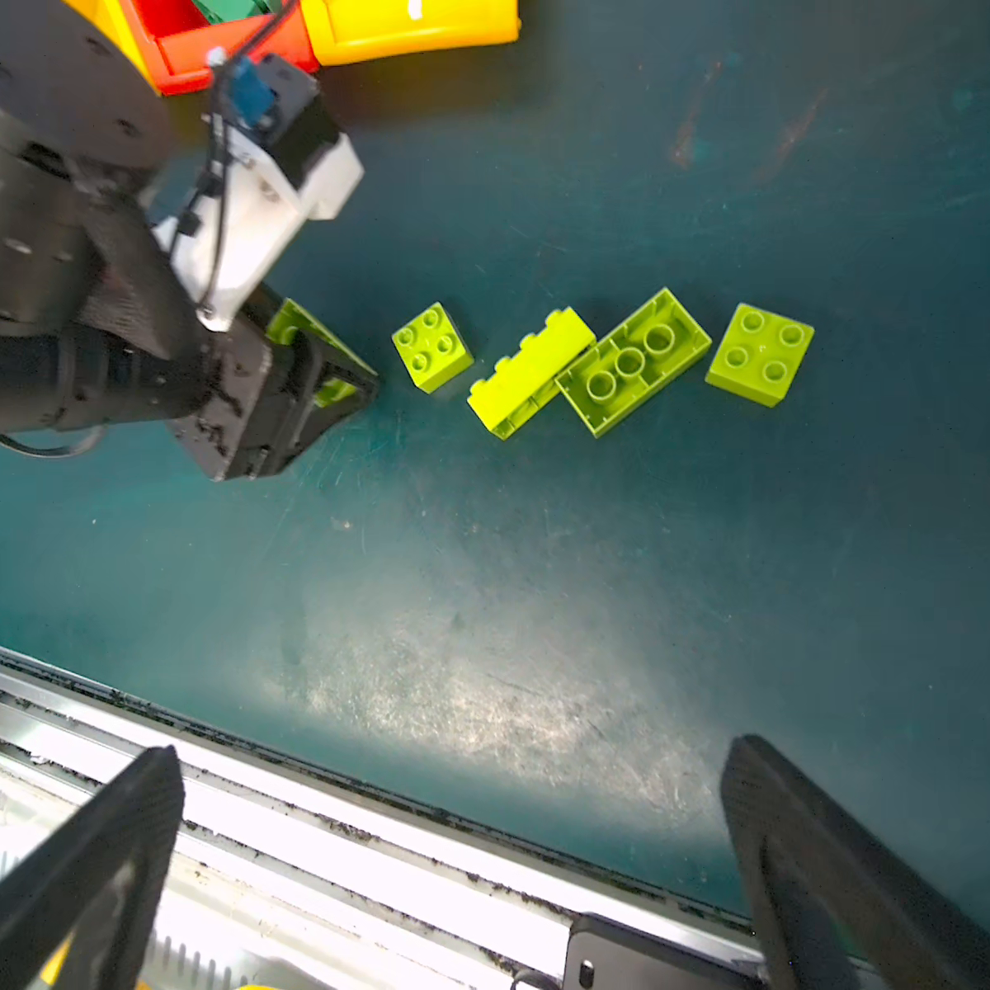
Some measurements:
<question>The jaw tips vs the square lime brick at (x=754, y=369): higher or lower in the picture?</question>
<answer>lower</answer>
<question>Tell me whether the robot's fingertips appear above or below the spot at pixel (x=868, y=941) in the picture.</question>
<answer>above</answer>
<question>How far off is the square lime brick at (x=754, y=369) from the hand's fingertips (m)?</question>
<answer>0.228</answer>
